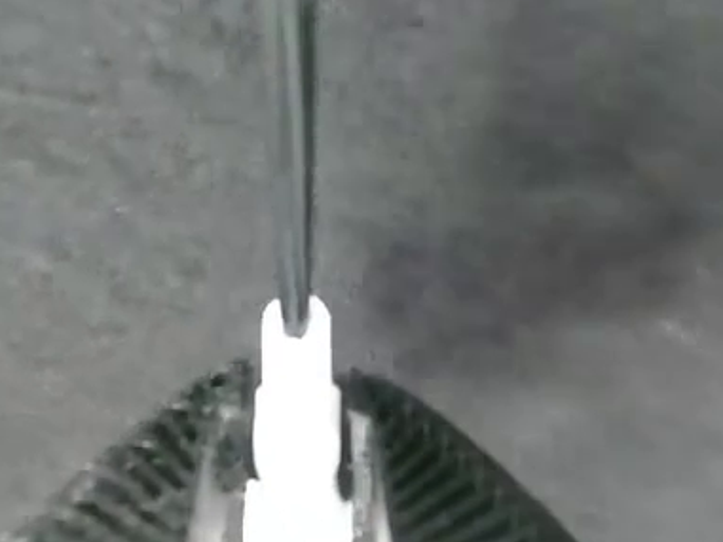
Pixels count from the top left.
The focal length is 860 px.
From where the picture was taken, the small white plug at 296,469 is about 118 mm away.
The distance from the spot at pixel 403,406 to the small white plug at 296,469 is 17 mm.
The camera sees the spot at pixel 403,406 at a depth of 123 mm.
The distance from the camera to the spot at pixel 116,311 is 144 mm.
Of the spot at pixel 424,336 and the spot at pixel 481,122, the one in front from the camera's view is the spot at pixel 481,122.
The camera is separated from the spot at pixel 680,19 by 98 mm.
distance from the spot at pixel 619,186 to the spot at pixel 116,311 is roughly 83 mm
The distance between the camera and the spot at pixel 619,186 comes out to 116 mm.
